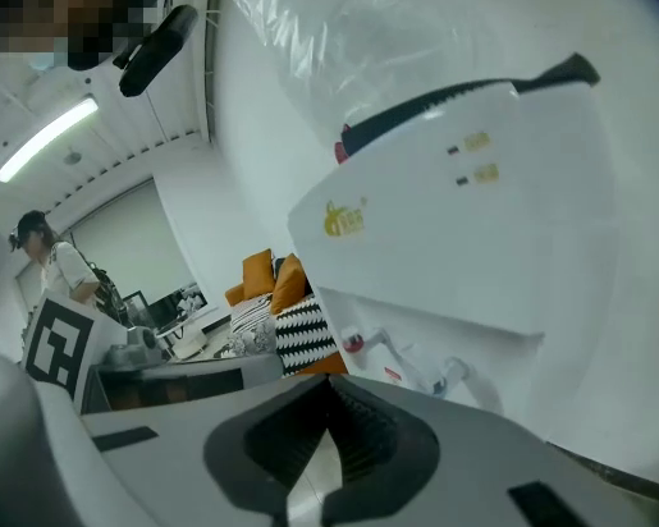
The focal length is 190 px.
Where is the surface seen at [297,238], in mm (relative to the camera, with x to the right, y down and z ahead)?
(-41, -32, 246)

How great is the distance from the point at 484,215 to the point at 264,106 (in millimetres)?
1178

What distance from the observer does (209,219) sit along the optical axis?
2448 mm

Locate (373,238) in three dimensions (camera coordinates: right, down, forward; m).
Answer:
(0.031, -0.018, 0.138)

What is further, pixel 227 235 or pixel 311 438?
pixel 227 235

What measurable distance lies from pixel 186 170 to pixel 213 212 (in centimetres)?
77.1

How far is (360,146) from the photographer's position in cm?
12.2

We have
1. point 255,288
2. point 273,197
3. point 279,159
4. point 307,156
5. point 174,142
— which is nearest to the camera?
point 307,156

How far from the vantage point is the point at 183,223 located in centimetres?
232.5

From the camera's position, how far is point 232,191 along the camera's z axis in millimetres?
2527

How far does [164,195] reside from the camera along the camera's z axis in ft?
7.209

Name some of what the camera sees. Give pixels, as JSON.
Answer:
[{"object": "strip light", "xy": [47, 140]}]

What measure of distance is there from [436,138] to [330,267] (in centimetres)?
14.2

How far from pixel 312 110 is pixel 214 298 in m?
2.938

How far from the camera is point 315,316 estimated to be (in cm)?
65.6

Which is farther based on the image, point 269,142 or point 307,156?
point 269,142

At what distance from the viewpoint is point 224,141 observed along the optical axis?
1.900 metres

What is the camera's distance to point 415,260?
0.401 feet
